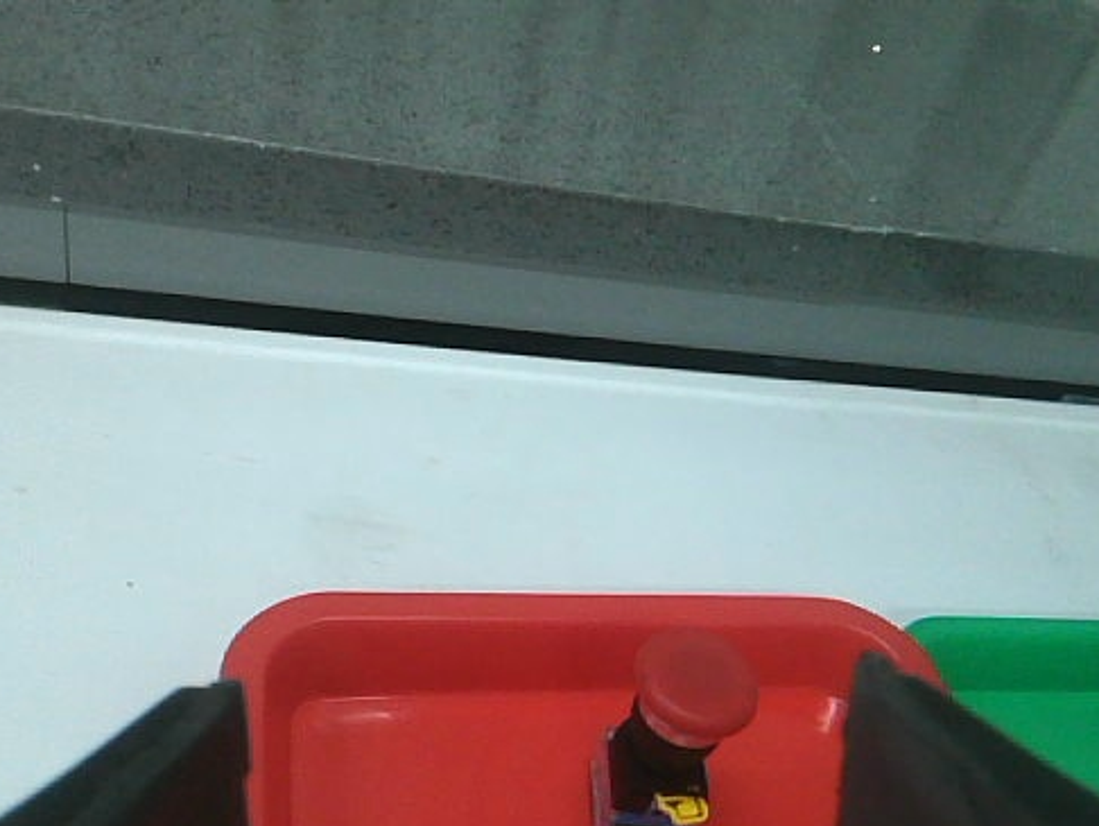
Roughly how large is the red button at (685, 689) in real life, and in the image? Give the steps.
Real span ≈ 3.7 cm
Edges: (638, 689), (756, 689)
Span in pixels = 756 - 638 = 118 px
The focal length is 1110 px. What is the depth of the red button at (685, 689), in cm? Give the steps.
Distance from the camera = focal length * real span / span in pixels = 1110 * 3.7 / 118 = 34.8 cm
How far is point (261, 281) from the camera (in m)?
0.525
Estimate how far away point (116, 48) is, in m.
0.507
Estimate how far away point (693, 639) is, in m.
0.345
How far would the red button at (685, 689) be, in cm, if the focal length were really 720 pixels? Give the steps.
Distance from the camera = focal length * real span / span in pixels = 720 * 3.7 / 118 = 22.6 cm
